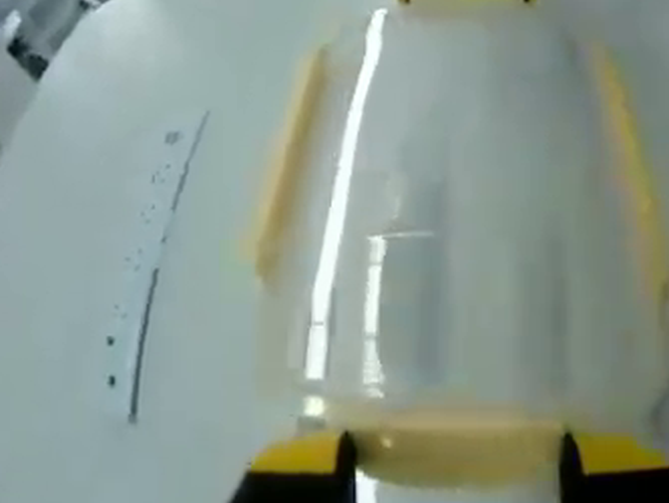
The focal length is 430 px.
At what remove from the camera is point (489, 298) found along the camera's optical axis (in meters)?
0.180

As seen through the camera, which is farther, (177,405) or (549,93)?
(177,405)

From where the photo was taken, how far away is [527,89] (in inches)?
8.02

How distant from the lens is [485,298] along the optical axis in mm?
181

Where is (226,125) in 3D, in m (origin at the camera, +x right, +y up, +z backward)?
(-0.105, 0.112, -0.372)

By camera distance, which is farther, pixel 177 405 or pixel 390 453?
pixel 177 405

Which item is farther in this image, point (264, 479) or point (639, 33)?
point (639, 33)

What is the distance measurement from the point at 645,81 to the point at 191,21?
55.4 cm

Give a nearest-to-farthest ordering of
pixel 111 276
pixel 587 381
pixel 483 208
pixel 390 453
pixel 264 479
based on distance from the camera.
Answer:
1. pixel 264 479
2. pixel 390 453
3. pixel 587 381
4. pixel 483 208
5. pixel 111 276

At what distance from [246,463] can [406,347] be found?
0.468 feet

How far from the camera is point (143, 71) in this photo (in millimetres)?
495

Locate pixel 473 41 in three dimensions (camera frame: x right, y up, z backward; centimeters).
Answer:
(7.5, 12.4, -21.7)

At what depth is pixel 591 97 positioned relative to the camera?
0.194m

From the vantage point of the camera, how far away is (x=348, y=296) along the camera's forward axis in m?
0.206

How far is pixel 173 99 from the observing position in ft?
1.407

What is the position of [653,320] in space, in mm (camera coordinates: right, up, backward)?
(148, -35, -156)

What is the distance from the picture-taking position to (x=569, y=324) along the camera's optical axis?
16.4cm

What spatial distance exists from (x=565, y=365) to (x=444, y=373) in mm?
54

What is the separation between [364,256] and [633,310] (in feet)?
0.439

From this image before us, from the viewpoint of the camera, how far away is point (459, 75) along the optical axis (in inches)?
8.59

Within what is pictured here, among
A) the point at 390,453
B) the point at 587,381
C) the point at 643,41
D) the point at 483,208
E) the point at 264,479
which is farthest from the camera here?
the point at 643,41

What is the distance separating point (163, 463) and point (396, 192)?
251 mm

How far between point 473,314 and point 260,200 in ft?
0.635
